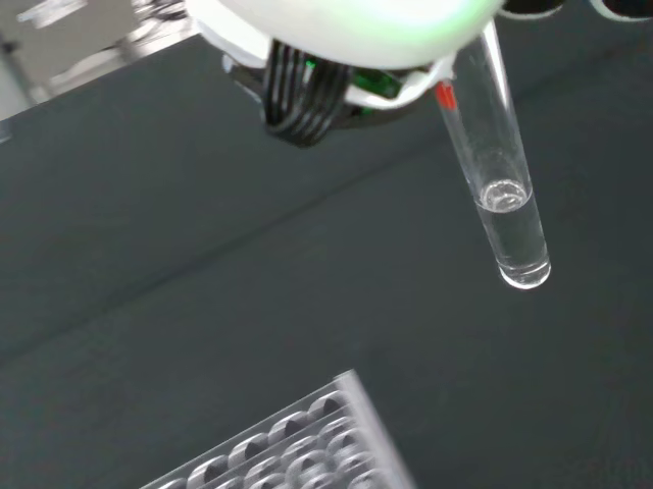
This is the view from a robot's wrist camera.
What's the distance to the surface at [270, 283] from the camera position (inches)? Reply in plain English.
The depth of the surface at [270, 283] is 20.0 in.
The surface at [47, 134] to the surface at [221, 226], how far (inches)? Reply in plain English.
The surface at [47, 134] and the surface at [221, 226] sit about 10.4 in from each other.
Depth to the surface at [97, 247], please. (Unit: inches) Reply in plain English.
From the viewpoint of this photo, the surface at [97, 247] is 22.2 in away.
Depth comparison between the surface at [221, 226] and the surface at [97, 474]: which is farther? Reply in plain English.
Between the surface at [221, 226] and the surface at [97, 474], the object deeper in the scene is the surface at [221, 226].
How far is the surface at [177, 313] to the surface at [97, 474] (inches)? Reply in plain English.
From the surface at [177, 313] to the surface at [97, 474] it is 5.1 in.
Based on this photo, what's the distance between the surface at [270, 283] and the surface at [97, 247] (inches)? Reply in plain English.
The Euclidean distance from the surface at [270, 283] to the surface at [97, 247] measures 6.8 in.
